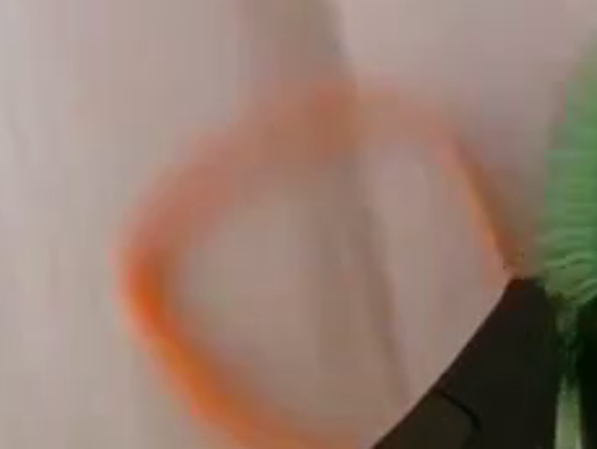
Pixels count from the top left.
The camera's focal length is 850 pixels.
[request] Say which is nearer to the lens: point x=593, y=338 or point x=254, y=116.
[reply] Looks like point x=593, y=338.
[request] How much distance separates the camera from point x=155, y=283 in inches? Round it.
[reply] Roughly 5 in.
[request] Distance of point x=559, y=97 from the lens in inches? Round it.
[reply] About 4 in.
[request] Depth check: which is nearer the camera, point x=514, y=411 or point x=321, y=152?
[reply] Point x=514, y=411 is closer to the camera.
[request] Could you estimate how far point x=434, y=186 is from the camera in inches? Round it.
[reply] Estimated at 5 in.
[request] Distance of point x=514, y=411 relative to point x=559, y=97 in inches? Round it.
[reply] That's roughly 2 in.
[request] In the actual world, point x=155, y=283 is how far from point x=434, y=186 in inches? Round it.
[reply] Roughly 2 in in a straight line.
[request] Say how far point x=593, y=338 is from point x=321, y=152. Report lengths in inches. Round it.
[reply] roughly 2 in
